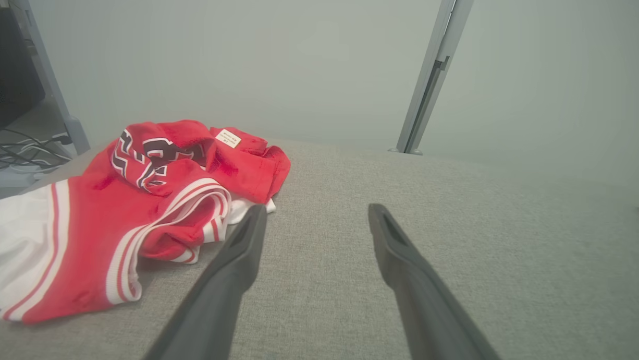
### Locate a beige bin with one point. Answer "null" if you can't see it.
null

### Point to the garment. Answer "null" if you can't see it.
<124, 213>

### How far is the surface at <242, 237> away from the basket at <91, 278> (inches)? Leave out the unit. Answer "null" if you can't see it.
null

